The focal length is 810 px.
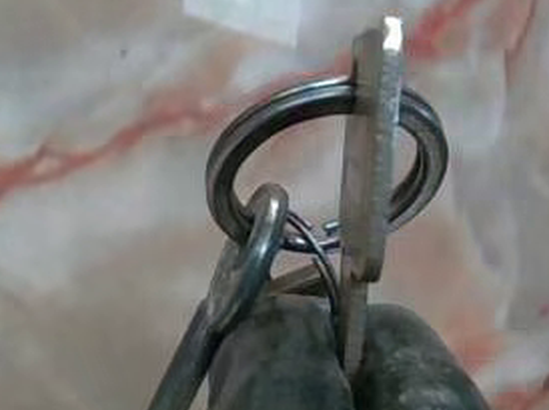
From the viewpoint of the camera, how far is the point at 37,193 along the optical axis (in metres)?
0.24

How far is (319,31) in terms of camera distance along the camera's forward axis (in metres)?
0.25

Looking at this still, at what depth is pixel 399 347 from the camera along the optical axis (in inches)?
3.14

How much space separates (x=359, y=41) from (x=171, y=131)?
0.17 meters

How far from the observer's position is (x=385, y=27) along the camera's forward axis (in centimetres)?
8.2

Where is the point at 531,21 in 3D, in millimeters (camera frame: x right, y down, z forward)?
(84, -60, 267)

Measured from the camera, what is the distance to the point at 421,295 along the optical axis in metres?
0.29

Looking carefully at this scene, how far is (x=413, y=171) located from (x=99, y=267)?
0.556 ft

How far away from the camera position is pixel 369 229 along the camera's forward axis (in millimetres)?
79

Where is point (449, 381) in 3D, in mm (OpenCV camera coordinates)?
(17, 17, 74)

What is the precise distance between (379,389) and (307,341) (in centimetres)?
1.0

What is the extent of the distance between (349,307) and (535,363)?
25.4 centimetres

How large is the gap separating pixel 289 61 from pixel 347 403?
18.9cm

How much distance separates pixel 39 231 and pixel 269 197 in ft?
0.55

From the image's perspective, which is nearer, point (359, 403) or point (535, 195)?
point (359, 403)

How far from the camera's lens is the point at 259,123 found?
9.1 centimetres

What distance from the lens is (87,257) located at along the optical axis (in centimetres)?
25.2

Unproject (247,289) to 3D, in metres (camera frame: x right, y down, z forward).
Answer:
(-0.003, 0.010, 0.092)

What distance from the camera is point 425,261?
28.5 cm
